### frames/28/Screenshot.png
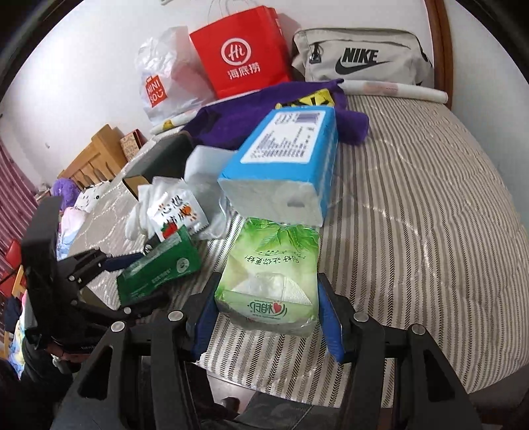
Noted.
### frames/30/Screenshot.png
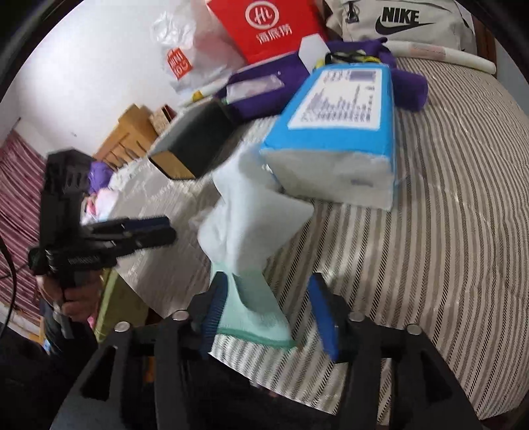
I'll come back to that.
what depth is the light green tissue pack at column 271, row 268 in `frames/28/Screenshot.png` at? 10.8 cm.
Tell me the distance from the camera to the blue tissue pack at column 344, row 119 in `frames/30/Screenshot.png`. 11.3 cm.
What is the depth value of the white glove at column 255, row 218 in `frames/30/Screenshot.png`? 11.6 cm.
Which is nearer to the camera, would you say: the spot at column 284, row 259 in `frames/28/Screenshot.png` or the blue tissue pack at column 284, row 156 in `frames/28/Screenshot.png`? The spot at column 284, row 259 in `frames/28/Screenshot.png`.
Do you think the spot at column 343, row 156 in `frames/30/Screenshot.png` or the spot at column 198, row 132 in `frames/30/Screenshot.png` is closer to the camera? The spot at column 343, row 156 in `frames/30/Screenshot.png`.
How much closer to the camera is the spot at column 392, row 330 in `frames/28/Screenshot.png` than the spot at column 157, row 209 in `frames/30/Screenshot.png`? 21.8 cm.
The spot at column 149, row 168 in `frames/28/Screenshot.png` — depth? 25.0 cm.
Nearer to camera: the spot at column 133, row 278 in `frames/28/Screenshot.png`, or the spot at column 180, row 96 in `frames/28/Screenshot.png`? The spot at column 133, row 278 in `frames/28/Screenshot.png`.
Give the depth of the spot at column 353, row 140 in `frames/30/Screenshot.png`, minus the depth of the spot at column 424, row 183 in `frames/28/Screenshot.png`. -7.9 cm.
